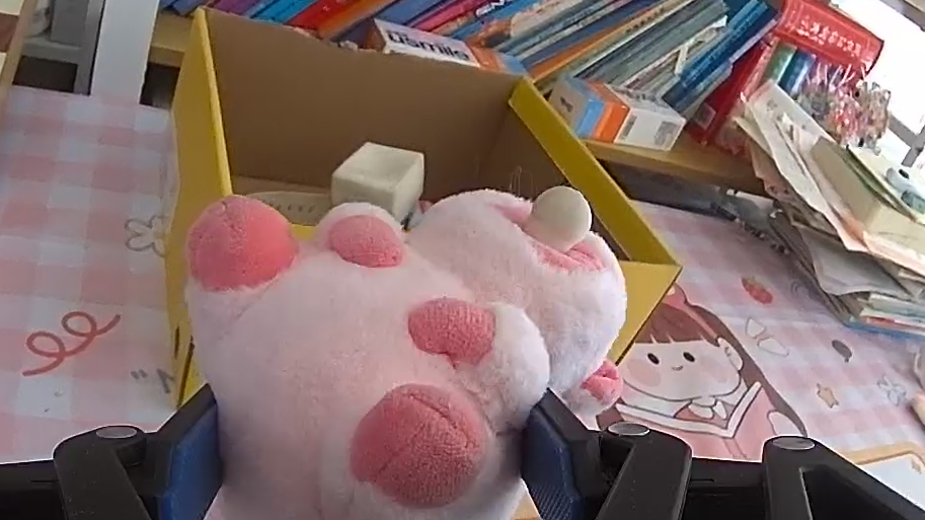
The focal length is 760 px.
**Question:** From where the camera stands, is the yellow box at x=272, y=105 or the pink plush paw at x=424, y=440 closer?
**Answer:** The nearer one is the pink plush paw.

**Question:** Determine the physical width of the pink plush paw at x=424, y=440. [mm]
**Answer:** It's about 20 millimeters across.

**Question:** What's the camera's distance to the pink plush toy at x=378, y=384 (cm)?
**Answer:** I'd say 11.8 centimeters.

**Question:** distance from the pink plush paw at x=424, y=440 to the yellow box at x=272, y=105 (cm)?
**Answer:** Just about 40.4 centimeters.

